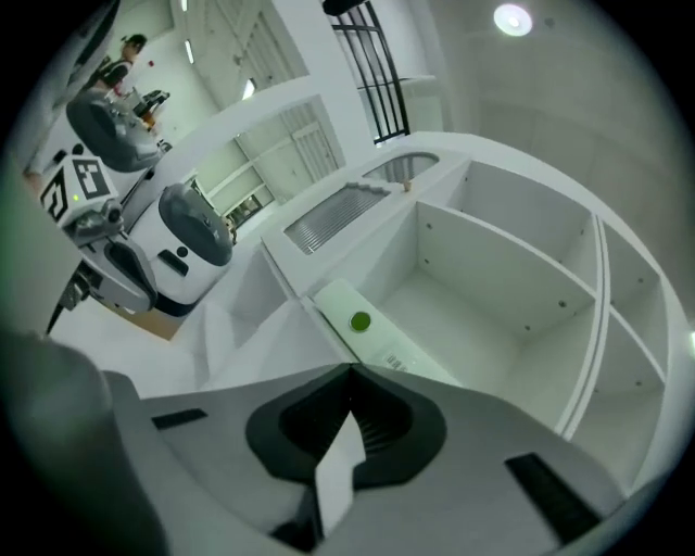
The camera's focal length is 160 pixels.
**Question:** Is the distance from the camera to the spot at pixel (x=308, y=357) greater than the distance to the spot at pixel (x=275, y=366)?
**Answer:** yes

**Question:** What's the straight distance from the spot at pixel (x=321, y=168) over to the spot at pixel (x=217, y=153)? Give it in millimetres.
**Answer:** 3889 millimeters

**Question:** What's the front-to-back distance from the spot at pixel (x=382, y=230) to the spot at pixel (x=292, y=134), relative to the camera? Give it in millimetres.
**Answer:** 1646 millimeters

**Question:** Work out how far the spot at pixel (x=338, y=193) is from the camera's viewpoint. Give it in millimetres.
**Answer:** 445 millimeters

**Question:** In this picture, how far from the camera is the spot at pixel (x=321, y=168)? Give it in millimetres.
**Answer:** 2141 millimeters

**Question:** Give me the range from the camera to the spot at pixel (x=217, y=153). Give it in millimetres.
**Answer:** 3125 millimeters

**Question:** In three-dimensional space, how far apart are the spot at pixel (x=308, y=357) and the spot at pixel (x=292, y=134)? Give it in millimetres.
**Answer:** 2999 millimeters

